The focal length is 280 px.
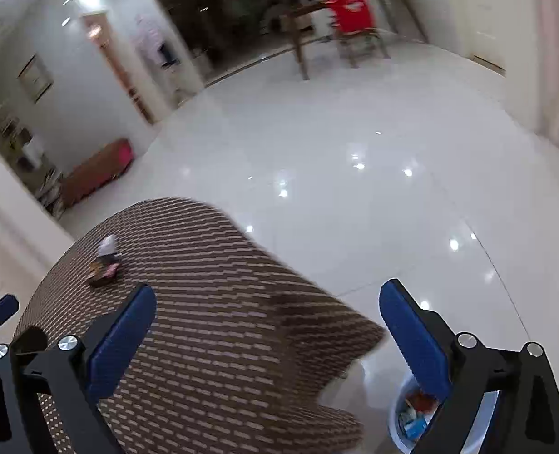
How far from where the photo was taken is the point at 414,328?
0.272ft

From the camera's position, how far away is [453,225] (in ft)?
3.154

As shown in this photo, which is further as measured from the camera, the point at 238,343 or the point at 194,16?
the point at 194,16

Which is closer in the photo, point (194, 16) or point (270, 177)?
point (270, 177)

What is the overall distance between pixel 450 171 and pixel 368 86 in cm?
124.8

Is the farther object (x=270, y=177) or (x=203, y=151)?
(x=203, y=151)

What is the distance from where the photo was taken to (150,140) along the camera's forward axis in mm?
3207

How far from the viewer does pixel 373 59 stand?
7.800ft

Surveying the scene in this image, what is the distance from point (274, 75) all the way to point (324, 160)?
2.162m

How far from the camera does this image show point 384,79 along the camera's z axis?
6.531 ft

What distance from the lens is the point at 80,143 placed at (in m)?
2.815

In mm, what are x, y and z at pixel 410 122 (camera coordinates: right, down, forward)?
(807, -620, 1488)

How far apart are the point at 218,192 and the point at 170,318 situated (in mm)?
1566

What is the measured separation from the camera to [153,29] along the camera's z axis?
10.286ft

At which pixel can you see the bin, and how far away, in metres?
(403, 420), 0.575 metres

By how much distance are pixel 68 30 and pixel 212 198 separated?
2818mm

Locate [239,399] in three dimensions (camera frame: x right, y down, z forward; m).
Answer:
(-0.027, 0.124, 0.172)

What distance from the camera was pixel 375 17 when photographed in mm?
2964
